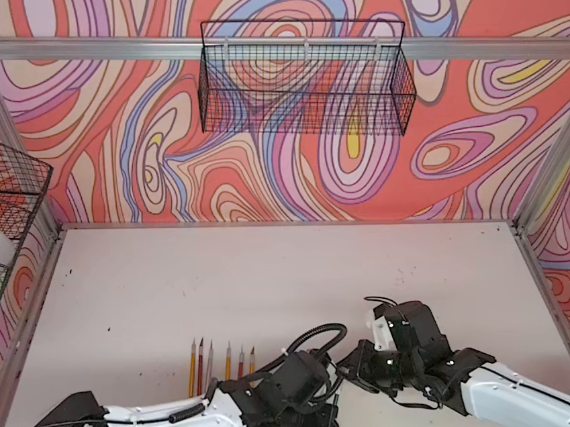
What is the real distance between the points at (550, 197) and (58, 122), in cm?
112.9
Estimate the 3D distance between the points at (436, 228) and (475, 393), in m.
0.715
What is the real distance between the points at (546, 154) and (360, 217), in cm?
43.8
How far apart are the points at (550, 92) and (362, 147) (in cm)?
38.9
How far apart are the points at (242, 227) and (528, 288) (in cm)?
68.7
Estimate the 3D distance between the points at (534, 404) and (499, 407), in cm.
4.3
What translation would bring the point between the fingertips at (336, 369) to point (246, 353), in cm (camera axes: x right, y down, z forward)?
-16.4, -0.8, 12.4
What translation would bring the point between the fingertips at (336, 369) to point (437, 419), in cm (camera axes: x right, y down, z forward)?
19.5, 10.1, 4.6
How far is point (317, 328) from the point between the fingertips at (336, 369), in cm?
22.8
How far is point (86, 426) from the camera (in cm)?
49.6
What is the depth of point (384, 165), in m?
1.148
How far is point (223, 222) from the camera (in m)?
1.262
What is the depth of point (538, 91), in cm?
100.8
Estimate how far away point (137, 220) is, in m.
1.257
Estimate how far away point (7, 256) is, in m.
0.744
